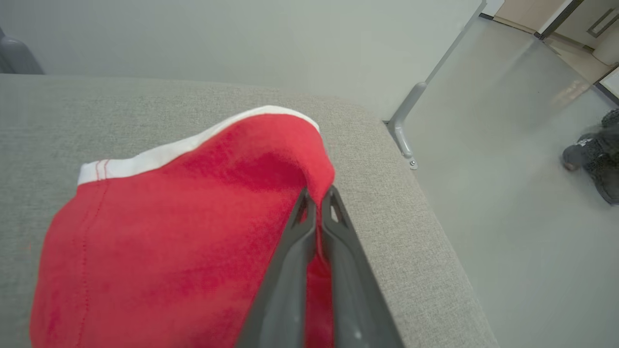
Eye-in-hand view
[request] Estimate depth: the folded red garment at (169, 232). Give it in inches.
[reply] 5.4
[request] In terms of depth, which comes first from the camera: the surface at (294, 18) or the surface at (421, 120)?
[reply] surface at (294, 18)
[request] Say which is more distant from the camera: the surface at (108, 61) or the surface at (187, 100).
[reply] surface at (108, 61)
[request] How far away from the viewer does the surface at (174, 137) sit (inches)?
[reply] 8.4
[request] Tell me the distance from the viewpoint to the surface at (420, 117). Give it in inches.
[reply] 39.8
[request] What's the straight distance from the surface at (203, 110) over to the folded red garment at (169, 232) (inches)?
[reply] 5.9
